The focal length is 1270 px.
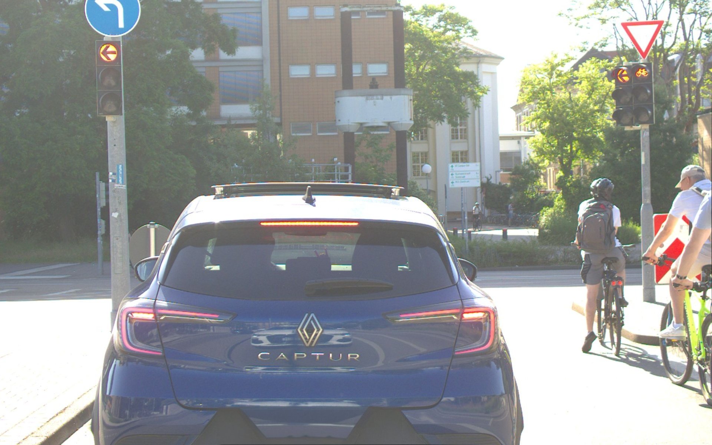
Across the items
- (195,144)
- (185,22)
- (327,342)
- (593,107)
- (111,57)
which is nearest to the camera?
(327,342)

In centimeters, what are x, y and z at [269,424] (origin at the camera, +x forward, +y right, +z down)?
(482, -32, 78)

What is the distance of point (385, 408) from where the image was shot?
4.86 meters

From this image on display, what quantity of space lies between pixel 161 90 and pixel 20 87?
5796 millimetres

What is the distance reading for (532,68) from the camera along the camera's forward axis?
257 ft

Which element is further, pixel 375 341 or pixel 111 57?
pixel 111 57

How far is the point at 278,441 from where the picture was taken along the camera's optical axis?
4896mm

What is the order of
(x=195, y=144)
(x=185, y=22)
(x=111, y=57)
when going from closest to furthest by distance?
(x=111, y=57), (x=185, y=22), (x=195, y=144)

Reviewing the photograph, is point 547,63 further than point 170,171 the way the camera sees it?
Yes

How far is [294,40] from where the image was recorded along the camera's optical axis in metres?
79.5

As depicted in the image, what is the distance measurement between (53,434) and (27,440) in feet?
0.79

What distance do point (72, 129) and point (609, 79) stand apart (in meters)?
38.3

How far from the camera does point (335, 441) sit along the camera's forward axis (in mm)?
4896

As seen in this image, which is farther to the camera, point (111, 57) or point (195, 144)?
point (195, 144)

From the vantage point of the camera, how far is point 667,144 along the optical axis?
38451 millimetres

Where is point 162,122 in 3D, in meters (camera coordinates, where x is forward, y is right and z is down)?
(52.61, -7.93, -3.94)

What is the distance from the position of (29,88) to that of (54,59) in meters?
1.65

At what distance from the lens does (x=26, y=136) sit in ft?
165

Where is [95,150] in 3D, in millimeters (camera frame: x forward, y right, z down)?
(51468, -10449, -2729)

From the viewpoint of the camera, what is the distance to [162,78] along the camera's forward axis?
53849mm

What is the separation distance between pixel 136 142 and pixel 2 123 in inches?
214

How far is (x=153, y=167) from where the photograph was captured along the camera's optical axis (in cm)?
5617

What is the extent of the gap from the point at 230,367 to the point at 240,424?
0.71 feet
